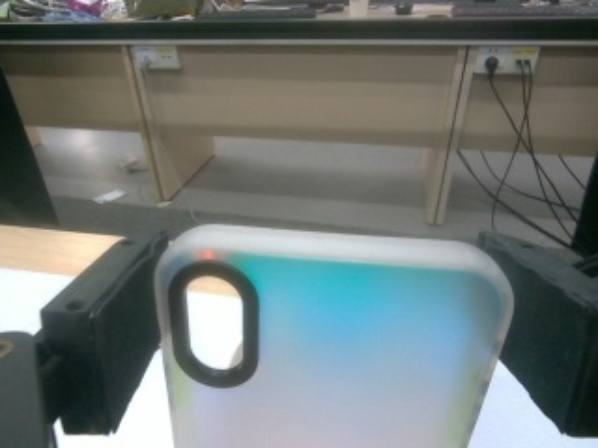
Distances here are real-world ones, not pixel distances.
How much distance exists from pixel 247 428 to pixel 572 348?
6.9cm

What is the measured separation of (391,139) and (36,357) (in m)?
1.56

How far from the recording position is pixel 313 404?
0.09m

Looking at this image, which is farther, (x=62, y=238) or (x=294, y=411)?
(x=62, y=238)

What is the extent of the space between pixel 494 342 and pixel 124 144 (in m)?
2.65

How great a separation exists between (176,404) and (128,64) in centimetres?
166.3

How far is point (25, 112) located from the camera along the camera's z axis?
170.3 cm

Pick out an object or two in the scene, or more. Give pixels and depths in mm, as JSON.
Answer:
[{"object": "phone case", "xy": [337, 344], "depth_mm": 84}]

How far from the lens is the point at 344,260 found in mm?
77

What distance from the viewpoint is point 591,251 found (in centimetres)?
117.0

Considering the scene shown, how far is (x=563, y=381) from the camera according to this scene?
7.8 cm

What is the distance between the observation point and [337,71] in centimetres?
142.7

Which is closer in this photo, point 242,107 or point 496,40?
point 496,40

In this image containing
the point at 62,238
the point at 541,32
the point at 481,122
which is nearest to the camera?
the point at 62,238

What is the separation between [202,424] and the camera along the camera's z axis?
9.3 centimetres

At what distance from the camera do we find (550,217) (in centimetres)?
163.0

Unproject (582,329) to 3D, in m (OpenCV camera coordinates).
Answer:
(0.050, 0.019, 0.073)

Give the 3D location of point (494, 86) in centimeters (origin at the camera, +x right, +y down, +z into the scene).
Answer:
(61.4, -43.3, 129.8)
